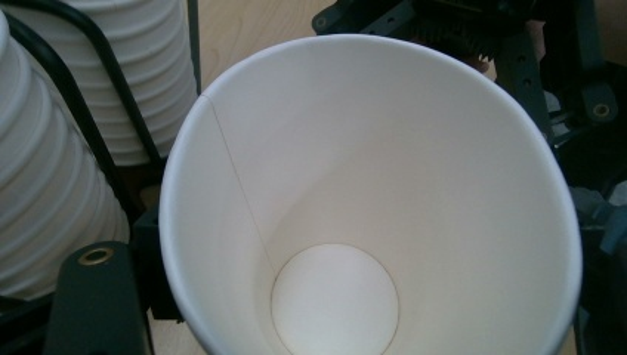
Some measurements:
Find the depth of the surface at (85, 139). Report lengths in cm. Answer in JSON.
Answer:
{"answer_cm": 14.6}
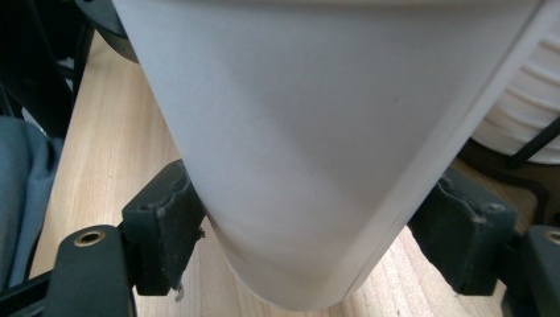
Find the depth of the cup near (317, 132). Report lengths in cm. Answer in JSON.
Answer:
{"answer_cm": 4.5}
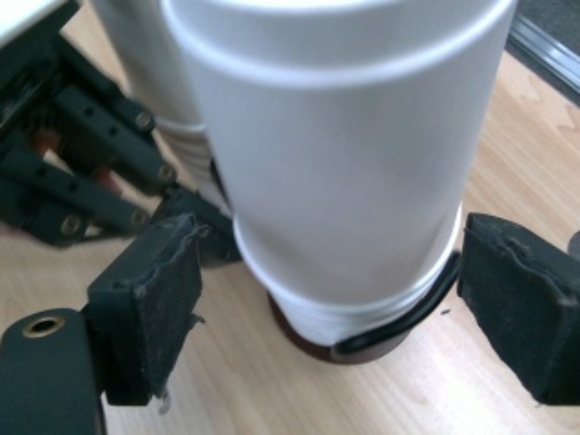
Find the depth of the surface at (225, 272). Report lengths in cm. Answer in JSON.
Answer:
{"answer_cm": 30.1}
